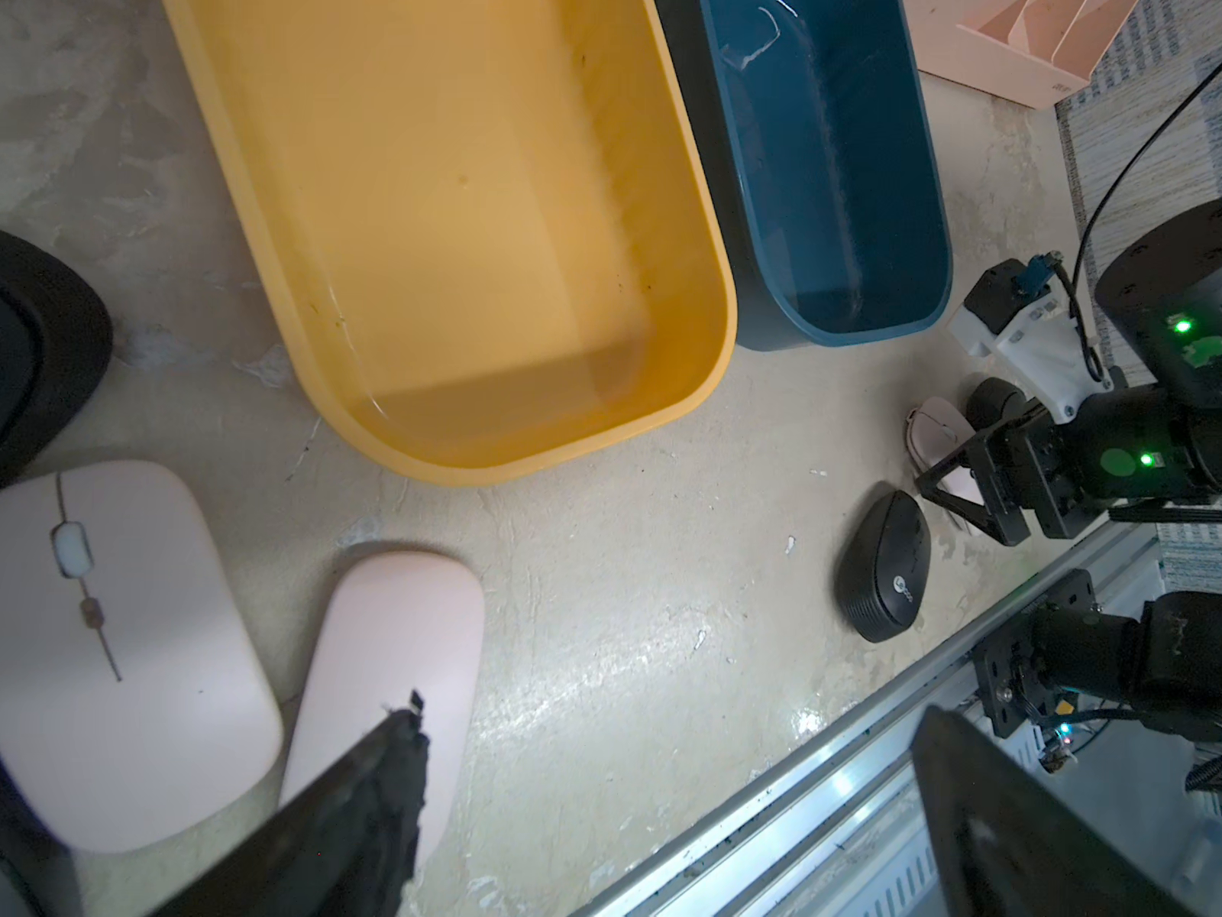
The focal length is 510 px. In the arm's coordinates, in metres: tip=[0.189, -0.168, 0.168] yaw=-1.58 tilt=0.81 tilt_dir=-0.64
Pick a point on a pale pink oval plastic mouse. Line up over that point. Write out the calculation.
Pale pink oval plastic mouse: pixel (402, 622)
Going straight down, the gripper lands at: (497, 619)
Gap right in the picture ≈ -0.037 m
Gap up in the picture ≈ 0.004 m
Picture right, in the arm's axes = (cos(yaw), sin(yaw)) = (cos(-1.58), sin(-1.58)) = (-0.009, -1.000)
Picture up, in the arm's axes = (-sin(yaw), cos(yaw)) = (1.000, -0.009)
Move = gap right × picture right + gap up × picture up = -0.037 × (-0.009, -1.000) + 0.004 × (1.000, -0.009) = (0.004, 0.037) m
Goal = tip + move = (0.189, -0.168) + (0.004, 0.037) = (0.193, -0.131) m
Length of the move = √(0.004² + 0.037²) = 0.037 m
Lined up before the move (within 0.02 m)? 0.037 ≥ 0.02, so no
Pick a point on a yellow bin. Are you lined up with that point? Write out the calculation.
Yellow bin: pixel (458, 157)
Going straight down, the gripper lands at: (497, 619)
Gap right in the picture ≈ -0.029 m
Gap up in the picture ≈ 0.189 m
Picture right, in the arm's axes = (cos(yaw), sin(yaw)) = (cos(-1.58), sin(-1.58)) = (-0.009, -1.000)
Picture up, in the arm's axes = (-sin(yaw), cos(yaw)) = (1.000, -0.009)
Move = gap right × picture right + gap up × picture up = -0.029 × (-0.009, -1.000) + 0.189 × (1.000, -0.009) = (0.189, 0.027) m
Goal = tip + move = (0.189, -0.168) + (0.189, 0.027) = (0.378, -0.141) m
Length of the move = √(0.189² + 0.027²) = 0.191 m
Lined up (within 0.02 m)? 0.191 ≥ 0.02, so no
